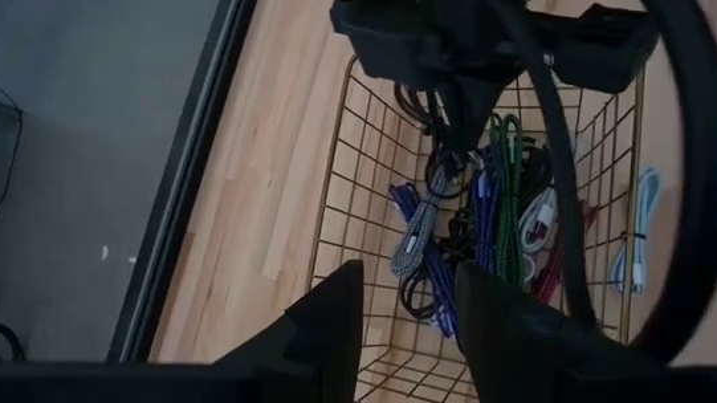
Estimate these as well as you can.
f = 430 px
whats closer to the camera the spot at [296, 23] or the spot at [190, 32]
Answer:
the spot at [296, 23]
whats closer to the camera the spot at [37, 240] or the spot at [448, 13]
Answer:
the spot at [448, 13]
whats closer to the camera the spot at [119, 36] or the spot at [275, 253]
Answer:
the spot at [275, 253]
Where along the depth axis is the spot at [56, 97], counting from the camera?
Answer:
approximately 223 cm
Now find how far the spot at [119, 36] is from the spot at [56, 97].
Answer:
approximately 47 cm
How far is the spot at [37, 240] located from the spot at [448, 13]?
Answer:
approximately 242 cm
